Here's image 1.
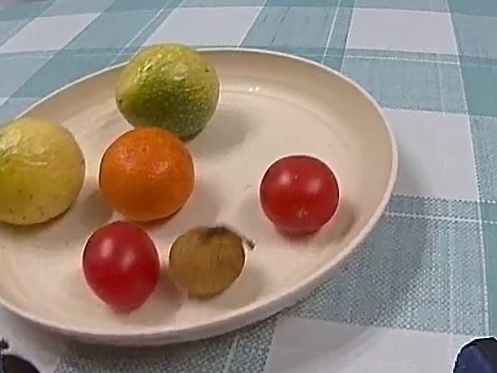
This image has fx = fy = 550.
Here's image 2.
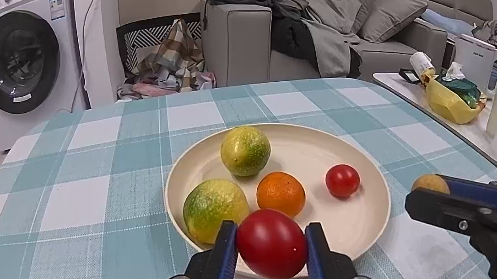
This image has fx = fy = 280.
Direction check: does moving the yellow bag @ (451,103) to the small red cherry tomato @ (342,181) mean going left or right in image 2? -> left
